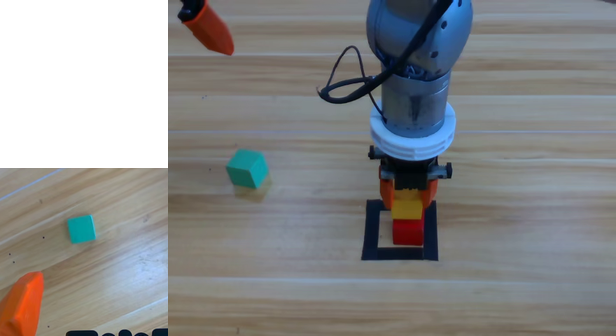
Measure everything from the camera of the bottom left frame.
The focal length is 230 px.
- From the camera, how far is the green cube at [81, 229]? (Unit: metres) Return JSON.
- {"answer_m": 0.354}
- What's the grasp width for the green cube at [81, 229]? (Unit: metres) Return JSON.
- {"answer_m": 0.042}
